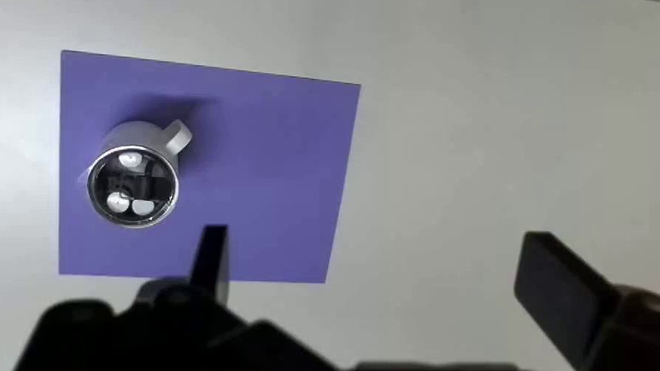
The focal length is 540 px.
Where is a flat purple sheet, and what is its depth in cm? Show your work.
Pixel: (265, 177)
Edges: (59, 162), (346, 173)
Size in the image = sqrt((346 - 59)^2 + (173 - 162)^2) = 287 px
Real size ≈ 32.7 cm
Distance = focal length * real size / size in the image = 540 * 32.7 / 287 = 61.5 cm
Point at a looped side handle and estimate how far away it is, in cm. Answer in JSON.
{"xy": [178, 137], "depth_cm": 52.0}
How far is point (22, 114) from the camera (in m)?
0.563
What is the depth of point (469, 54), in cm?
62.6
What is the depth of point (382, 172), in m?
0.661
